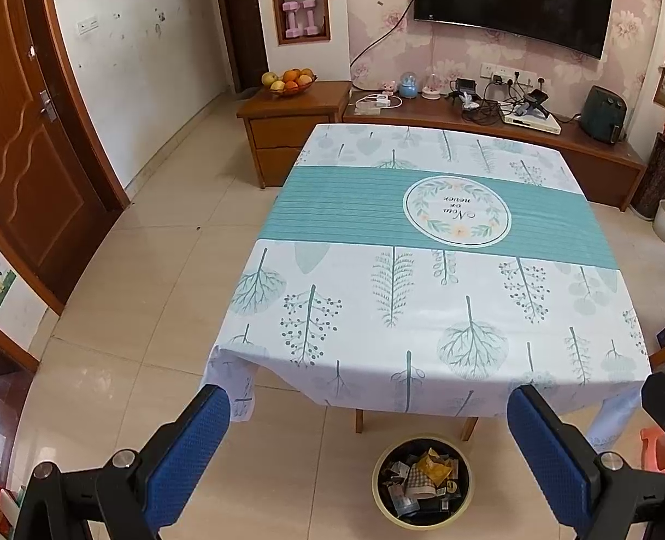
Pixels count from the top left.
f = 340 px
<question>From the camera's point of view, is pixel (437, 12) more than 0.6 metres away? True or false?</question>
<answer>True.</answer>
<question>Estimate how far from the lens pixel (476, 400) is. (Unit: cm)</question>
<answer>It's about 41.2 centimetres away.</answer>
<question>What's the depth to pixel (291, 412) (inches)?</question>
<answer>39.5 inches from the camera.</answer>
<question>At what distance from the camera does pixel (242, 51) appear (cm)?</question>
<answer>Depth: 276.0 centimetres.</answer>
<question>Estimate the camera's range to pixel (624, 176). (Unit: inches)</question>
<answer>It's about 52.4 inches away.</answer>
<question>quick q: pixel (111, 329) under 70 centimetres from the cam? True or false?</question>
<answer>False.</answer>
